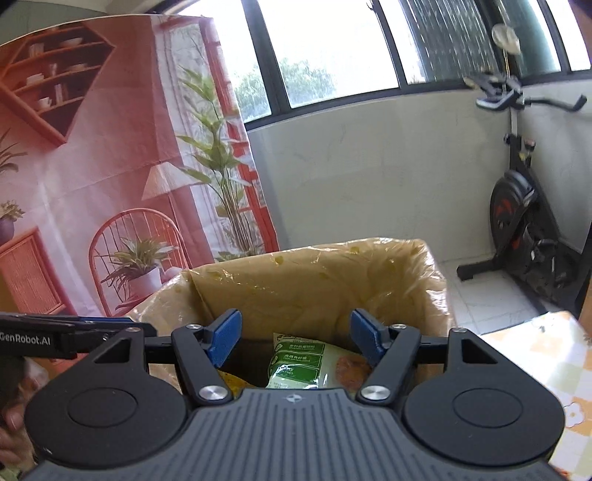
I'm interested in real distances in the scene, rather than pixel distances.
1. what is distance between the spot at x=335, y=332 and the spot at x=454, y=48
1.701 meters
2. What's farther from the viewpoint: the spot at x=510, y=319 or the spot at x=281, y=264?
The spot at x=510, y=319
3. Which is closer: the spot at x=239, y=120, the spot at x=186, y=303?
The spot at x=186, y=303
